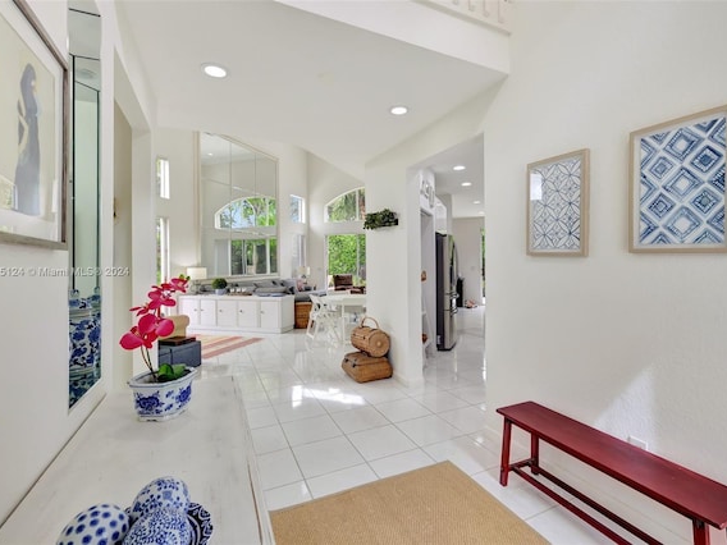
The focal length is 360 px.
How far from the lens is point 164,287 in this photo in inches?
55.2

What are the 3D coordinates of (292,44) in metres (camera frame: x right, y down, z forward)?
(-0.42, -1.35, 2.14)

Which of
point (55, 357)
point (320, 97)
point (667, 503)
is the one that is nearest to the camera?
point (55, 357)

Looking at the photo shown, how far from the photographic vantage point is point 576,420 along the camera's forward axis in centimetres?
206

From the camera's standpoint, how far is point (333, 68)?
239 cm

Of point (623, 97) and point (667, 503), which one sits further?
point (623, 97)

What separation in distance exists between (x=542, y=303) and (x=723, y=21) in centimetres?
154

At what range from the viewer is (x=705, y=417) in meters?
1.51

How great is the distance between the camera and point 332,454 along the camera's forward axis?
8.40ft

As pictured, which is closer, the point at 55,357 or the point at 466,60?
the point at 55,357

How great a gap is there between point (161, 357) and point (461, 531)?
150 inches

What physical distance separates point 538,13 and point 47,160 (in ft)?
8.85

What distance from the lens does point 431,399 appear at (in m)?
3.57

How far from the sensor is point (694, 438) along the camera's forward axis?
1548 mm

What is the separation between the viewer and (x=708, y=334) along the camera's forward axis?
150 centimetres

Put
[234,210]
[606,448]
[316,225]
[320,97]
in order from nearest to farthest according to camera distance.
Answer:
[606,448], [320,97], [234,210], [316,225]

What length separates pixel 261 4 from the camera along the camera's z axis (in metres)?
1.83

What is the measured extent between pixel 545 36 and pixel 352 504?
303 cm

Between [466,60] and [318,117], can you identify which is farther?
[318,117]

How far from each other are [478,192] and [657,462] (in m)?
5.06

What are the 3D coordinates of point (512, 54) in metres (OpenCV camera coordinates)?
(1.03, -1.50, 2.43)

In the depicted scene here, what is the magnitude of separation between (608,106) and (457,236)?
9.31 metres

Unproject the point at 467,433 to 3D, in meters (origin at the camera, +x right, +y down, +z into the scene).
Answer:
(0.84, 1.28, 2.84)
